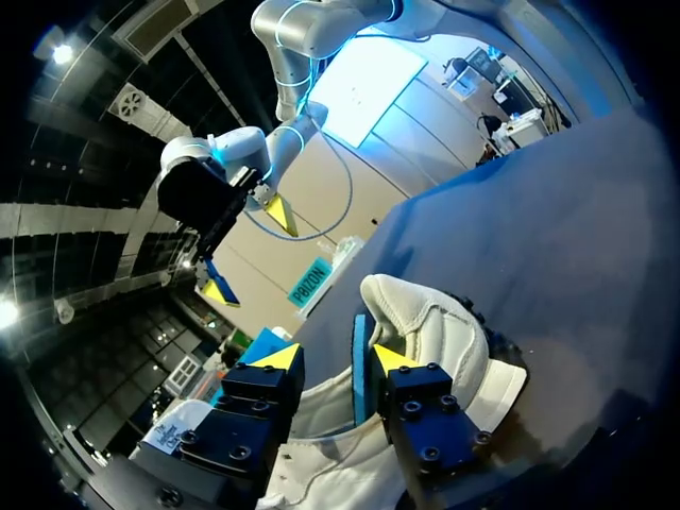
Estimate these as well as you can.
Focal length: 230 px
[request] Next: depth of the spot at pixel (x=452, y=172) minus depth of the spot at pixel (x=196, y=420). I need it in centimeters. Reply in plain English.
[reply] From the viewpoint, the spot at pixel (x=452, y=172) is farther than the spot at pixel (x=196, y=420) by approximately 199 centimetres.
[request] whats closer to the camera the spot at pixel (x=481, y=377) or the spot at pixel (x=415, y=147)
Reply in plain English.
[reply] Between the spot at pixel (x=481, y=377) and the spot at pixel (x=415, y=147), the lens is nearest to the spot at pixel (x=481, y=377).
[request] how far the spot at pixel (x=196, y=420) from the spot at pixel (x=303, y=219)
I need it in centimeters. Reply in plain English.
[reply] Straight-line distance, the spot at pixel (x=196, y=420) to the spot at pixel (x=303, y=219): 200 centimetres.
